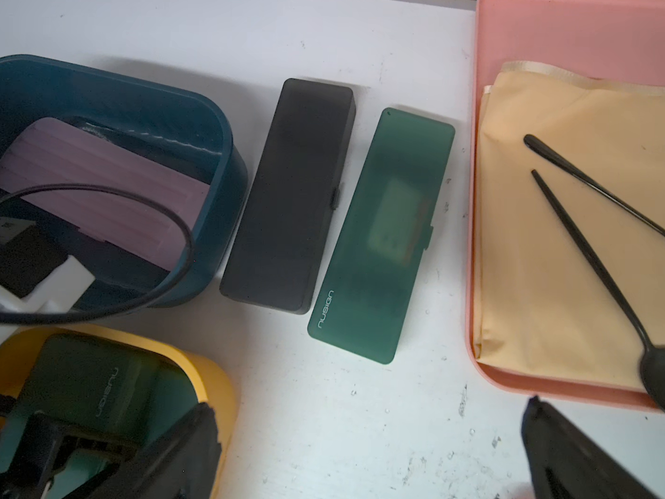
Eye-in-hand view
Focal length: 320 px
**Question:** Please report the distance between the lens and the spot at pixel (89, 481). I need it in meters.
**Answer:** 0.194 m.

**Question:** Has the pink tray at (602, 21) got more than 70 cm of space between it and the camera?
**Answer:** No.

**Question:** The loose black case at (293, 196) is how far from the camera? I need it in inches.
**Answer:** 10.7 in.

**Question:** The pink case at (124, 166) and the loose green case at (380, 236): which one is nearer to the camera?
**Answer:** The loose green case.

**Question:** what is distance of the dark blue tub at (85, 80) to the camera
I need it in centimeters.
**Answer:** 29.7 cm.

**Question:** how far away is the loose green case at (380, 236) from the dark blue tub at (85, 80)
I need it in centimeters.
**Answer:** 28.5 cm.

